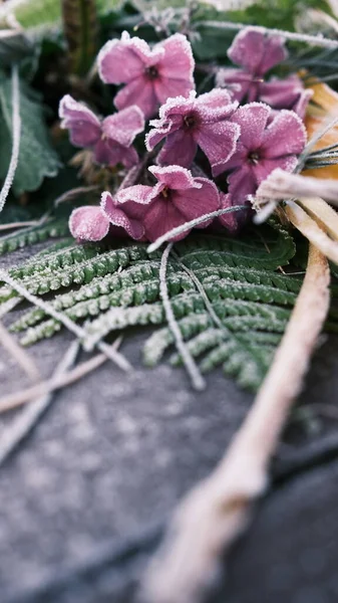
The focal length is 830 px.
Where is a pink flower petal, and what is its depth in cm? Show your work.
Location: (125, 59)
Edges: (98, 69), (160, 49)
Apparent size = sqrt((160 - 98)^2 + (69 - 49)^2) = 65 px
True size: about 1.7 cm
Distance = focal length * true size / apparent size = 830 * 1.7 / 65 = 21.7 cm
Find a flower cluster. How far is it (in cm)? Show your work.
Location: (187, 134)
Edges: (70, 218), (297, 77)
Apparent size = sqrt((297 - 70)^2 + (218 - 77)^2) = 267 px
True size: about 6.7 cm
Distance = focal length * true size / apparent size = 830 * 6.7 / 267 = 20.8 cm
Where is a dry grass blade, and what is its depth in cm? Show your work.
Location: (242, 459)
Edges: (170, 601), (326, 260)
Apparent size = sqrt((326 - 170)^2 + (601 - 260)^2) = 375 px
True size: about 6.4 cm
Distance = focal length * true size / apparent size = 830 * 6.4 / 375 = 14.2 cm
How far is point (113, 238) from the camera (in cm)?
21.7
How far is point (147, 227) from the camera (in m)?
0.209
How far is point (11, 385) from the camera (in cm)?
17.0
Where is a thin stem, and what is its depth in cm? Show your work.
Location: (176, 327)
Edges: (165, 247), (196, 389)
Apparent size = sqrt((196 - 165)^2 + (389 - 247)^2) = 145 px
True size: about 2.9 cm
Distance = focal length * true size / apparent size = 830 * 2.9 / 145 = 16.6 cm
